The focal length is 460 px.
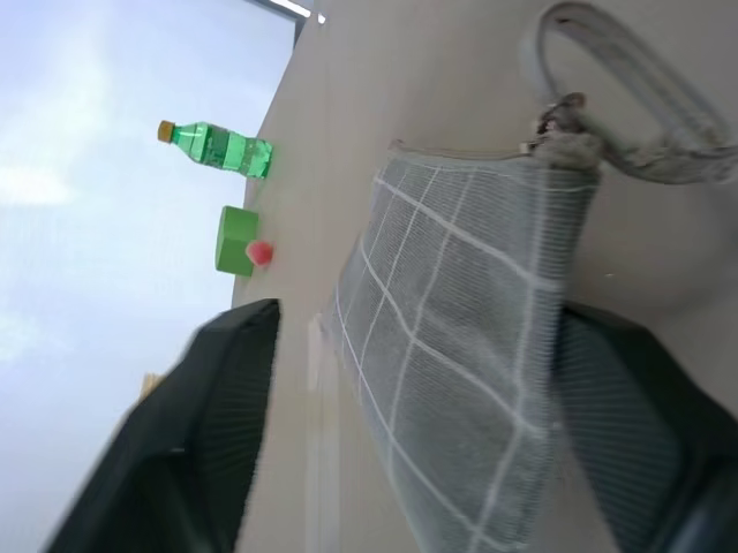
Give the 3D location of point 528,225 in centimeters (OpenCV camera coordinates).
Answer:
(2.9, -1.0, 8.5)

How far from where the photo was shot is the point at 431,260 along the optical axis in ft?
0.440

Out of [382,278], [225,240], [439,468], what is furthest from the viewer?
[225,240]

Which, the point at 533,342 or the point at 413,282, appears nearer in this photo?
the point at 533,342

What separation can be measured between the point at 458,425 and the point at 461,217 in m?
0.052

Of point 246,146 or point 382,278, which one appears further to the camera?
point 246,146

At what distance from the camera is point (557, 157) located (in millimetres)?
78

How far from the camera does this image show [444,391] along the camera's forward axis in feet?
0.380

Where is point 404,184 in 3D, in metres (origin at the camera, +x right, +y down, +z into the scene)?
(0.012, -0.035, 0.168)

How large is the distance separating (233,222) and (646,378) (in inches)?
27.02

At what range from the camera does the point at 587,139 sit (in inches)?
3.02

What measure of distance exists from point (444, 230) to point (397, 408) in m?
0.057

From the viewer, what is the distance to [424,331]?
0.435ft

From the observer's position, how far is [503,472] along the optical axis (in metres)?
0.094

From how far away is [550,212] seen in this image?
80mm

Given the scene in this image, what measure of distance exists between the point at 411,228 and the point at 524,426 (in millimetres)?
80

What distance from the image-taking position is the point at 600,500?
0.076 meters

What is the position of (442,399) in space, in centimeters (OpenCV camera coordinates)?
(1.8, 3.0, 11.6)

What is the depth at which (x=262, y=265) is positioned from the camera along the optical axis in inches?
23.76

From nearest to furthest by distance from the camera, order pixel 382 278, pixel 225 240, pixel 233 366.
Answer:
pixel 233 366
pixel 382 278
pixel 225 240

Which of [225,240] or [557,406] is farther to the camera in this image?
[225,240]

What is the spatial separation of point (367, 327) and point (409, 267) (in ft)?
0.137

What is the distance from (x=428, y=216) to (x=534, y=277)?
0.058 metres
